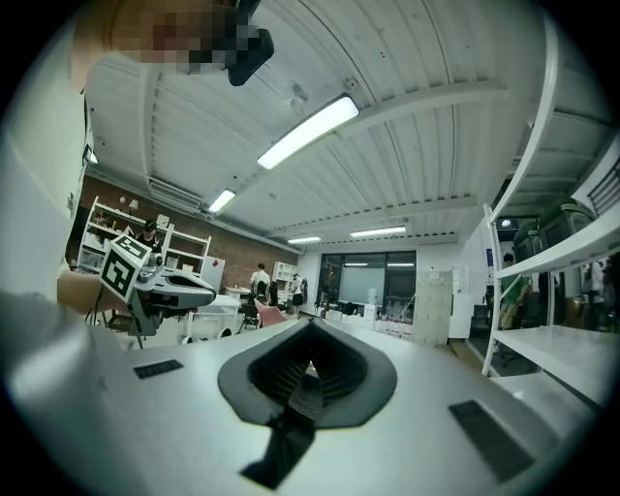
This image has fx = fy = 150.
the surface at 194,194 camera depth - 3.030 meters.
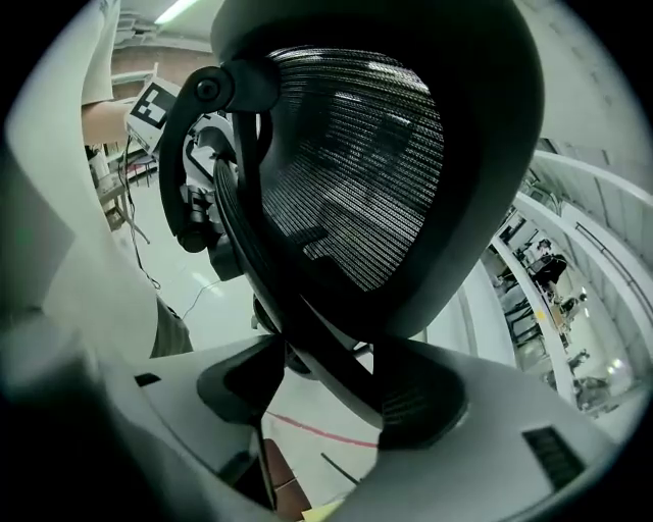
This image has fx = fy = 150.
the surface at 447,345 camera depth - 1.110 meters.
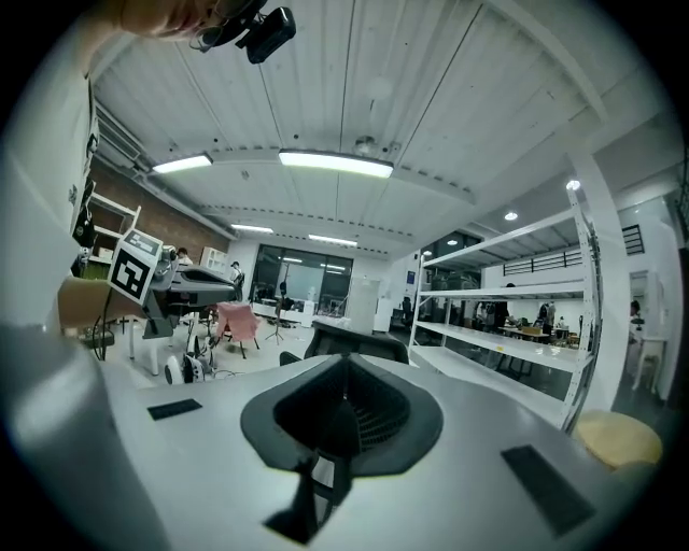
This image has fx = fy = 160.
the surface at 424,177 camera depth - 1.812 meters.
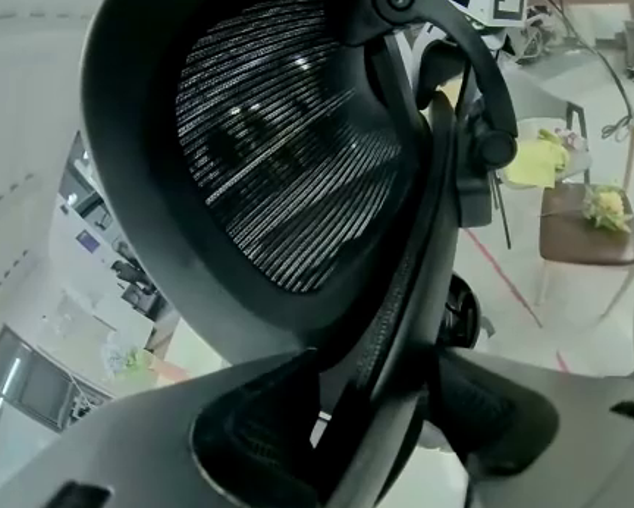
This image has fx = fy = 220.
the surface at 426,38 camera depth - 0.180 meters.
